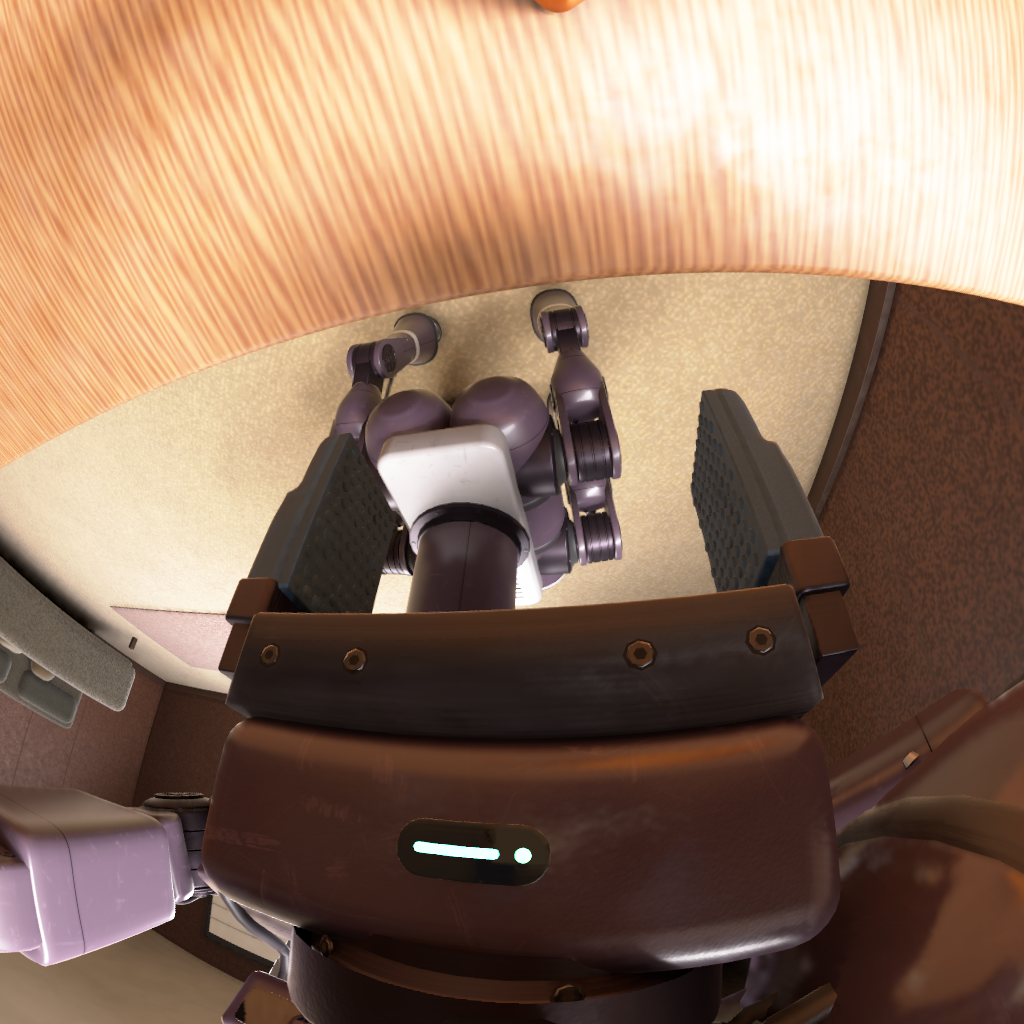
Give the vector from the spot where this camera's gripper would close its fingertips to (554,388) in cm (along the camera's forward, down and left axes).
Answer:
(58.8, -18.2, -6.3)

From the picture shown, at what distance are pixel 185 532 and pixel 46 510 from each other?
1.275 metres

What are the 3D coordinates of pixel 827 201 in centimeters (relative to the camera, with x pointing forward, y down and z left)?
(18.6, -18.4, -18.7)

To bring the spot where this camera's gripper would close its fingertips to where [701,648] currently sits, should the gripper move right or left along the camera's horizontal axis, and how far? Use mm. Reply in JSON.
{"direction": "right", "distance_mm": 22}

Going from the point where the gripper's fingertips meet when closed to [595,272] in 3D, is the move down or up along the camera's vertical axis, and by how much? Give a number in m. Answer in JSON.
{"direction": "up", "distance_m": 0.127}

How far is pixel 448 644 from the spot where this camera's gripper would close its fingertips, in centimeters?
7.4

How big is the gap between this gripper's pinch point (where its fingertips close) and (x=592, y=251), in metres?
0.176

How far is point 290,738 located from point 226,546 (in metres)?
2.259

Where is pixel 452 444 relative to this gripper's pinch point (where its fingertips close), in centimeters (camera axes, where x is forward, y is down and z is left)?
(47.4, -7.4, 8.3)

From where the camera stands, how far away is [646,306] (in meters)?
1.011

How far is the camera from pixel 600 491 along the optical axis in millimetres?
877

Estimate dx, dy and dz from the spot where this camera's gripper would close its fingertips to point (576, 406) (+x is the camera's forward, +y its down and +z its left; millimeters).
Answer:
(581, -151, -97)

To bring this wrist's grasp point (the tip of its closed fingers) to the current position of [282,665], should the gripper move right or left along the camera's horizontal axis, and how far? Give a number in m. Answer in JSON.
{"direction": "left", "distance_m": 0.044}

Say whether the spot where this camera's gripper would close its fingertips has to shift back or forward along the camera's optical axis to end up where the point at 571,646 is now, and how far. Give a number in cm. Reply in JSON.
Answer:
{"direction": "back", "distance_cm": 6.7}

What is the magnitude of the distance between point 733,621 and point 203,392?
63.40 inches

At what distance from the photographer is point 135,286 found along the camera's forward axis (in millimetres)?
237

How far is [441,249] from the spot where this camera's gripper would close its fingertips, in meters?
0.181

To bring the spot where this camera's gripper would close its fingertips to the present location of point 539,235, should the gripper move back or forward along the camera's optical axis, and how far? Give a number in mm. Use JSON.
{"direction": "forward", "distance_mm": 100}

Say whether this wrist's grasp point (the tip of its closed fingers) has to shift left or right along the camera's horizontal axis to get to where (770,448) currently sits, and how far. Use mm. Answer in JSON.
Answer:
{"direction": "right", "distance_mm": 52}

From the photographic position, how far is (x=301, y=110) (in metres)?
0.167
